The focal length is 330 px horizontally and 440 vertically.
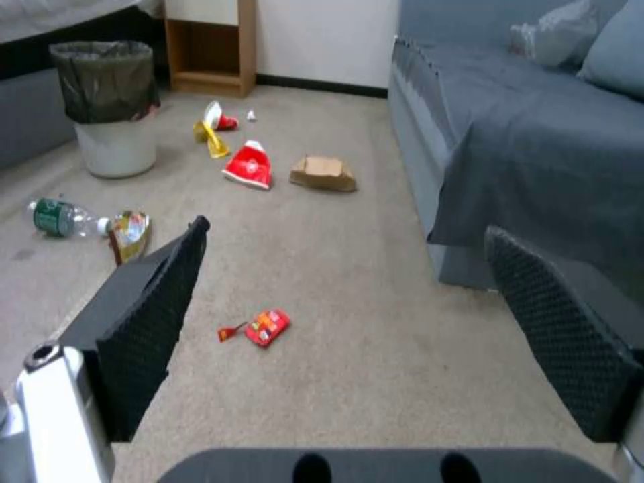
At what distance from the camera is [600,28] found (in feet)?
3.16

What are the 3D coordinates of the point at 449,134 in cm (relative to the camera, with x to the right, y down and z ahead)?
(23.6, -15.1, 60.8)

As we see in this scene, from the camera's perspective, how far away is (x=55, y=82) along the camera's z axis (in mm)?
1070

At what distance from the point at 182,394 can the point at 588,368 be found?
513mm

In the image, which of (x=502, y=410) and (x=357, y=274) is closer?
(x=502, y=410)

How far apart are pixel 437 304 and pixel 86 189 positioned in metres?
0.95

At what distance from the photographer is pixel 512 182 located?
0.57 metres

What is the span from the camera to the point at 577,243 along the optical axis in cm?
59.8

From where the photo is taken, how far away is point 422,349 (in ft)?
1.90

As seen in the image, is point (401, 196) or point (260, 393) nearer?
point (260, 393)

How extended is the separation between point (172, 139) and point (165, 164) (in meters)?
0.19

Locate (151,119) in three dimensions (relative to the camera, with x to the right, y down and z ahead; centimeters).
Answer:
(-52.7, -28.4, 100.4)

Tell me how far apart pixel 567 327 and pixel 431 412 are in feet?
1.48

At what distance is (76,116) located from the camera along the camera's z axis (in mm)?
879

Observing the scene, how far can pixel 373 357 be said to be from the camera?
0.56 meters

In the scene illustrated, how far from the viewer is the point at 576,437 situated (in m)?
0.47

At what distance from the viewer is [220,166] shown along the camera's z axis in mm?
1094

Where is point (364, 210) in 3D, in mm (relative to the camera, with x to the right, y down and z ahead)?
(119, -69, 945)

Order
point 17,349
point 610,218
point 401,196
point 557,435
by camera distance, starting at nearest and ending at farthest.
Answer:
point 557,435, point 17,349, point 610,218, point 401,196

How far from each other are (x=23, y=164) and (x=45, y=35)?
31.9 centimetres

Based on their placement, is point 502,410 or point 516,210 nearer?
point 502,410

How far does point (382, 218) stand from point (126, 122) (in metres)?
0.75

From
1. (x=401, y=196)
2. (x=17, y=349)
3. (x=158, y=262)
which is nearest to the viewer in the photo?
(x=158, y=262)
